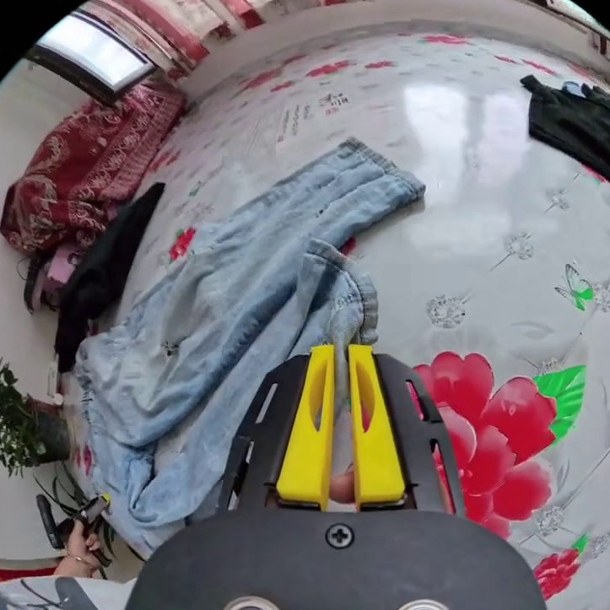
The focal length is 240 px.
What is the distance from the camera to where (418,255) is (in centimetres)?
24.8

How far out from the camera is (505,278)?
7.68 inches

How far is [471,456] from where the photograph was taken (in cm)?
15.0

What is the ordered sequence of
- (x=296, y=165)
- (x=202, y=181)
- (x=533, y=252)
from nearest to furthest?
1. (x=533, y=252)
2. (x=296, y=165)
3. (x=202, y=181)

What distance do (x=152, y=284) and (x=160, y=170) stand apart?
68.8cm

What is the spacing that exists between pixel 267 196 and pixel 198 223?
0.634 feet

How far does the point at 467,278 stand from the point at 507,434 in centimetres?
16.3

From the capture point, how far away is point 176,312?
351mm

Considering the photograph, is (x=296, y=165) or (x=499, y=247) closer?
(x=499, y=247)

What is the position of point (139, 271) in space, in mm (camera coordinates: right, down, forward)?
(-444, -109, 564)

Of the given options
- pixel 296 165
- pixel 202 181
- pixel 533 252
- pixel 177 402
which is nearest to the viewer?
pixel 533 252

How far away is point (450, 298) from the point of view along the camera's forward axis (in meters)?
0.215

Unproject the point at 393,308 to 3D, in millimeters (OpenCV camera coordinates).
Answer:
(93, 1, 239)

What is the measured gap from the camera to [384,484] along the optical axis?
0.050 metres

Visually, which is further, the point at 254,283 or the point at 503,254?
the point at 254,283

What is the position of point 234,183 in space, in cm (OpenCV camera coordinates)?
(-15.2, -26.4, 47.8)

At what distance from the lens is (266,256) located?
330 millimetres

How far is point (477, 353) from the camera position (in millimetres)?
184

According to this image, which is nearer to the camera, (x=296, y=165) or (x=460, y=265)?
(x=460, y=265)

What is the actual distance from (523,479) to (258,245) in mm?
423

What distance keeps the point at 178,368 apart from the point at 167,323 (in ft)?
0.270

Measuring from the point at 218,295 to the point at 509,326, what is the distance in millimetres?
358

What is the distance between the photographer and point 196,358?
309 mm
